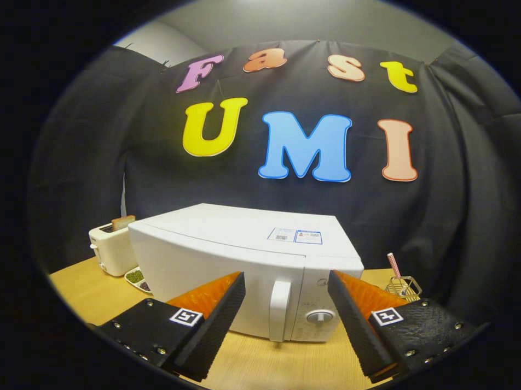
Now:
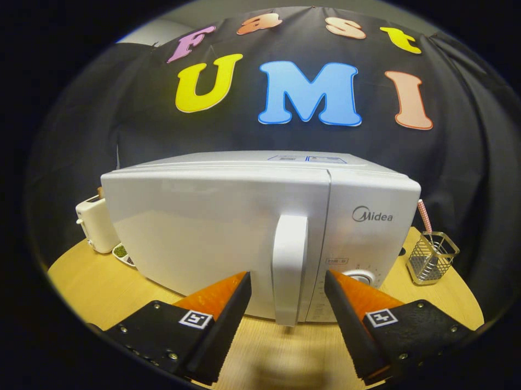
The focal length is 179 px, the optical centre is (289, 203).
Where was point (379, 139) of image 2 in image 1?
[365, 192]
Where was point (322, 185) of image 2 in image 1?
[299, 268]
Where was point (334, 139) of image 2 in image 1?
[324, 193]
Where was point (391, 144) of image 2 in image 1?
[375, 196]
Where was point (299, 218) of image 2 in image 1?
[285, 282]
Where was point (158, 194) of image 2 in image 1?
[192, 260]
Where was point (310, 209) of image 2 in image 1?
[292, 278]
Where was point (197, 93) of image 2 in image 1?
[204, 136]
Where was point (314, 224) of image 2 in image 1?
[294, 286]
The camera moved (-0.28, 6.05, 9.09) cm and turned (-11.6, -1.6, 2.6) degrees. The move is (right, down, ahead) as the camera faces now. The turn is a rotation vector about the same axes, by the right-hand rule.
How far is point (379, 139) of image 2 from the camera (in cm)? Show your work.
In image 1: (365, 192)
Lens distortion: too large to triangulate
Depth ≈ 50.7 cm
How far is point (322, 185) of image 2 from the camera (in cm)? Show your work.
In image 1: (299, 268)
Lens distortion: too large to triangulate
Depth ≈ 11.5 cm
